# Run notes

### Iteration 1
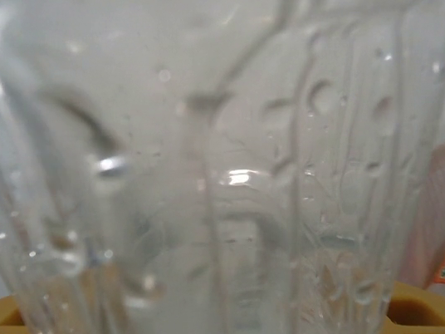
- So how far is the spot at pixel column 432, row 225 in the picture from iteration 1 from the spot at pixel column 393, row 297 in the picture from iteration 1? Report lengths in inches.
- 11.2 inches

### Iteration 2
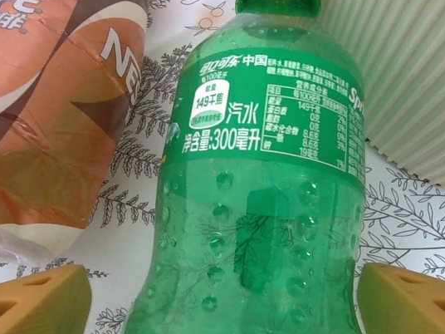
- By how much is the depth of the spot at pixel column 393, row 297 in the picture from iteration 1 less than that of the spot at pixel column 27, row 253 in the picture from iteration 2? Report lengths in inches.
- 0.8 inches
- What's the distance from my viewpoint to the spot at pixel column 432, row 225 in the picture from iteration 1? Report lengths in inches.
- 12.0 inches
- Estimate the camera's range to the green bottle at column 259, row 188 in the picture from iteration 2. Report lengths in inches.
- 2.9 inches
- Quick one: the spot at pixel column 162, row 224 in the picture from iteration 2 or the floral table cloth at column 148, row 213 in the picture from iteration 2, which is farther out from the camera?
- The floral table cloth at column 148, row 213 in the picture from iteration 2
